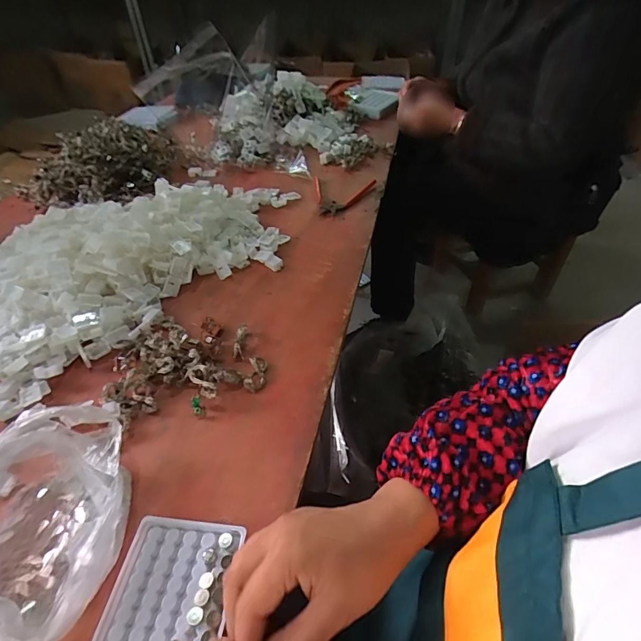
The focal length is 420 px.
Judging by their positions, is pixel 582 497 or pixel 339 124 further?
pixel 339 124

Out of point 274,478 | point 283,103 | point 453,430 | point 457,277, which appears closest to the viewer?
point 453,430

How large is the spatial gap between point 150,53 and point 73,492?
8.708ft

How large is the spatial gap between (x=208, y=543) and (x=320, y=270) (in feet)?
1.26

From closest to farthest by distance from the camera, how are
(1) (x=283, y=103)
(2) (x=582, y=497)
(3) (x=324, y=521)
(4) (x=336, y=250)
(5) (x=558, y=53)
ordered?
1. (2) (x=582, y=497)
2. (3) (x=324, y=521)
3. (4) (x=336, y=250)
4. (5) (x=558, y=53)
5. (1) (x=283, y=103)

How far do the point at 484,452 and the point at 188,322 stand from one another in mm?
394

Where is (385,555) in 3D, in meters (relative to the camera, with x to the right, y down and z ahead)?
(0.043, 0.154, 0.274)

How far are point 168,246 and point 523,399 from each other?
1.606 ft

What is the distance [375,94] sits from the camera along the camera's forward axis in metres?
1.10

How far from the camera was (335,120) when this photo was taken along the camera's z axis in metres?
0.98

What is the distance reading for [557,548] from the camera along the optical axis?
8.90 inches

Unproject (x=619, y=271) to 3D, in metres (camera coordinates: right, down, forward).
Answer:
(1.209, -0.200, 1.689)

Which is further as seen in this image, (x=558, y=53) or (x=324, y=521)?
(x=558, y=53)

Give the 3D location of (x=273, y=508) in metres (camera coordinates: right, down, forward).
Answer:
(-0.042, 0.167, 0.371)

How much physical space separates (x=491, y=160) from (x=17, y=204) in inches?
36.75

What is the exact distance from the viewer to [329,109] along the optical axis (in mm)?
1002

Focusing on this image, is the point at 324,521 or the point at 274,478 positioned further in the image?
the point at 274,478

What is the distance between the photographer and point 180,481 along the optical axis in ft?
1.29

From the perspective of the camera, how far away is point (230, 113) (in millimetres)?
993

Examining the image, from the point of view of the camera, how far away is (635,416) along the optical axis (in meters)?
0.24

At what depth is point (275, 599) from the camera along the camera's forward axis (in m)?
0.25

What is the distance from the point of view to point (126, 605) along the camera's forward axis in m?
0.32

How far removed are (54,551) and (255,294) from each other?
1.158ft
